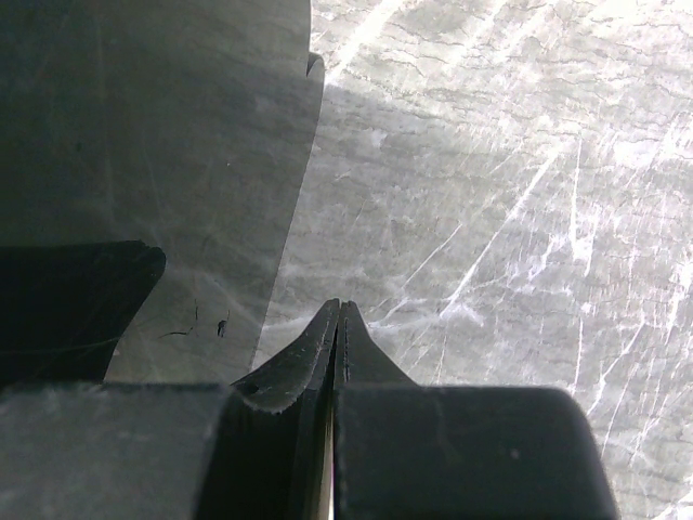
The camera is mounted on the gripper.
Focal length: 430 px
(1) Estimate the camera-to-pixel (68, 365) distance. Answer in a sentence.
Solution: In this image, the depth of pixel (68, 365) is roughly 227 millimetres.
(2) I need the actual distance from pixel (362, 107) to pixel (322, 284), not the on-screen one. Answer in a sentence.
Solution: Measured in 3D, the distance from pixel (362, 107) to pixel (322, 284) is 91 millimetres.
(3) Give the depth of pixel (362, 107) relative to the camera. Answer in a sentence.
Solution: Along the camera's viewing axis, pixel (362, 107) is 210 millimetres out.
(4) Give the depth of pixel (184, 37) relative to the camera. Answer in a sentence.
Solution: In this image, the depth of pixel (184, 37) is roughly 204 millimetres.
